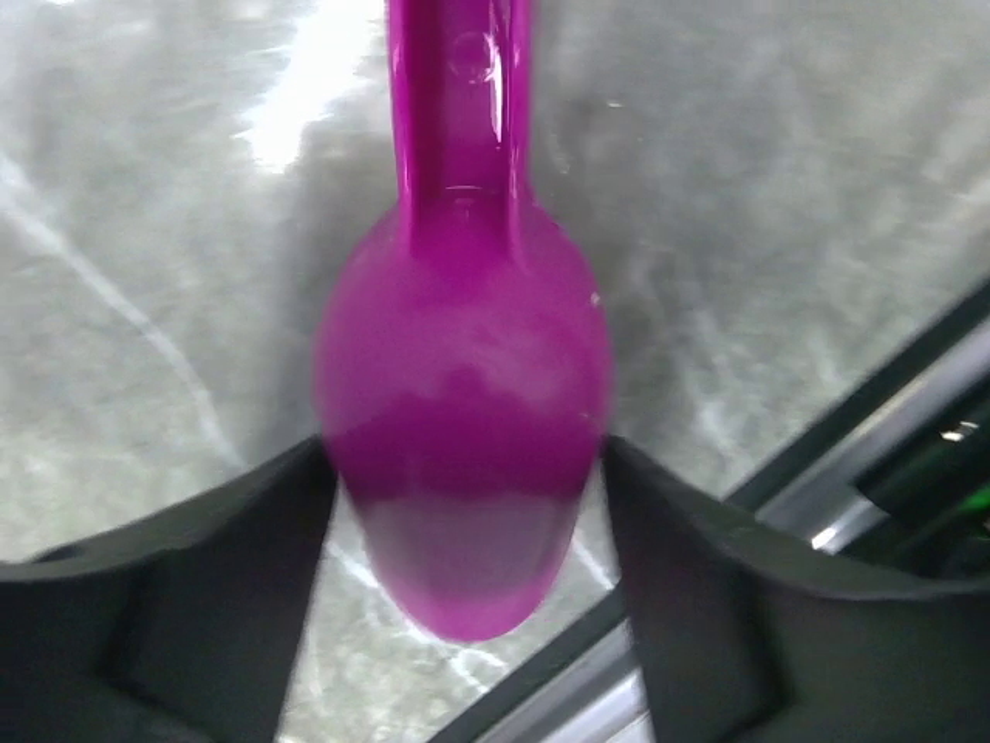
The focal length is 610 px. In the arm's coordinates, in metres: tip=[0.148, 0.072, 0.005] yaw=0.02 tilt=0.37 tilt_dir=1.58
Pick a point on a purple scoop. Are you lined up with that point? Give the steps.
Purple scoop: at (466, 362)
Spot straight below the gripper: (468, 447)
Gap right in the image ≈ 0.001 m
Gap up in the image ≈ 0.041 m
Image right, in the arm's axes = (cos(yaw), sin(yaw)) = (cos(0.02), sin(0.02)) = (1.000, 0.020)
Image up, in the arm's axes = (-sin(yaw), cos(yaw)) = (-0.020, 1.000)
Move = gap right × image right + gap up × image up = 0.001 × (1.000, 0.020) + 0.041 × (-0.020, 1.000) = (0.000, 0.041) m
Target = tip + move = (0.148, 0.072) + (0.000, 0.041) = (0.148, 0.113) m
Distance to move = √(0.000² + 0.041²) = 0.041 m
Lined up (within 0.02 m)? 0.041 ≥ 0.02, so no
